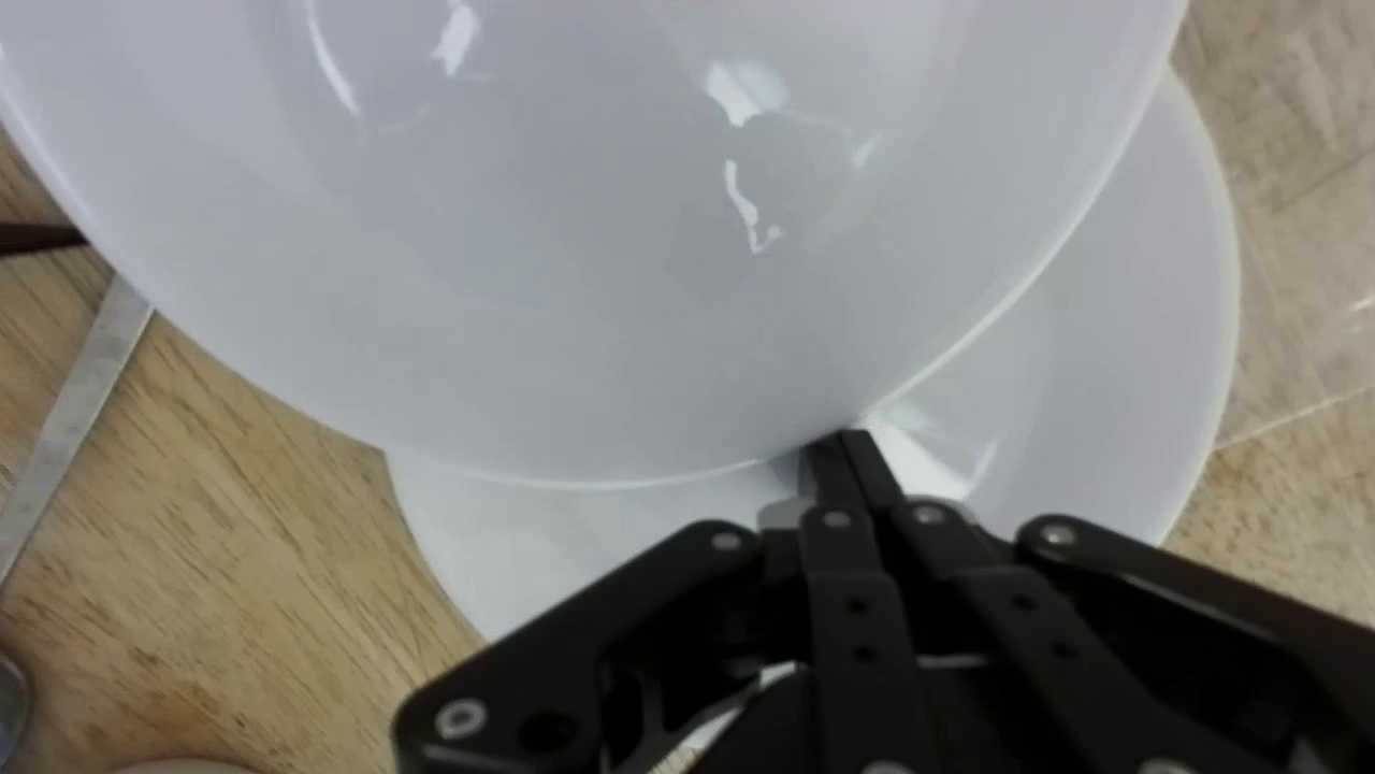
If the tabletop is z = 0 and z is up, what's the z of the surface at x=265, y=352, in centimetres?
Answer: 1.9
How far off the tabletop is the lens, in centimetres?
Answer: 15.7
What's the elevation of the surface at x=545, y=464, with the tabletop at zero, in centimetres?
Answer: 1.5
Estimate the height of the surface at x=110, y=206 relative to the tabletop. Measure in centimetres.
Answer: 2.2
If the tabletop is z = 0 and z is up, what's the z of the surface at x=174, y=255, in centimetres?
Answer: 2.0
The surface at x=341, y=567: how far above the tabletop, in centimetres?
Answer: 0.0
